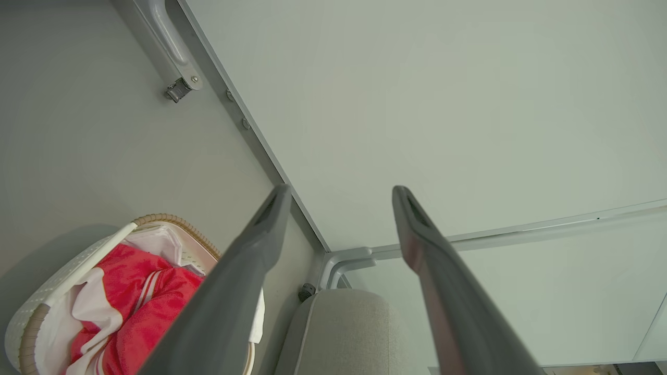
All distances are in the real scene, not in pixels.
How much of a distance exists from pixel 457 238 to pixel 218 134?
80.2 cm

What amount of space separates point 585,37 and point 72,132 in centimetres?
93.9

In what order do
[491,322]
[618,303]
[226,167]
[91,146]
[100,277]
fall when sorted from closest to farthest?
[491,322] < [100,277] < [91,146] < [226,167] < [618,303]

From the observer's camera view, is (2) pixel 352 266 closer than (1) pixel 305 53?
No

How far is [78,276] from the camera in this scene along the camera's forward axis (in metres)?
0.248

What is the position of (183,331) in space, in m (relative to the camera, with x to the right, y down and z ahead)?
(-0.033, 0.033, 0.055)

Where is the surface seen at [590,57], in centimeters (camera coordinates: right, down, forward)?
(51.1, -24.5, 48.6)

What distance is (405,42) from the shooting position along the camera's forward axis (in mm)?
546

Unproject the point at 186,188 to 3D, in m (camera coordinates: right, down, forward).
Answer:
(-0.331, 0.021, 0.571)

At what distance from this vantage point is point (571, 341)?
107.3 centimetres

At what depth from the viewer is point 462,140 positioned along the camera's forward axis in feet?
2.121

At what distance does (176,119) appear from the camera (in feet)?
1.919

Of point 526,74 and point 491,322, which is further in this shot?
point 526,74

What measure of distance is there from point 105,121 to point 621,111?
1.046 m

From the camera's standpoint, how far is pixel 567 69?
508 mm

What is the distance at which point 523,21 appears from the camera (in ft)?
1.571

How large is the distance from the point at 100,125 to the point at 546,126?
36.25 inches

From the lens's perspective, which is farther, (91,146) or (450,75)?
(450,75)

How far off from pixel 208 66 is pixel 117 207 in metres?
0.460

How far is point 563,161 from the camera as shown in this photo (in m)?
0.624

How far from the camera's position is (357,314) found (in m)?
0.657

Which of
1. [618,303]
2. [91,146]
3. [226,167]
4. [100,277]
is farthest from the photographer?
[618,303]

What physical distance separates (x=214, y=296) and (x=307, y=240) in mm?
964
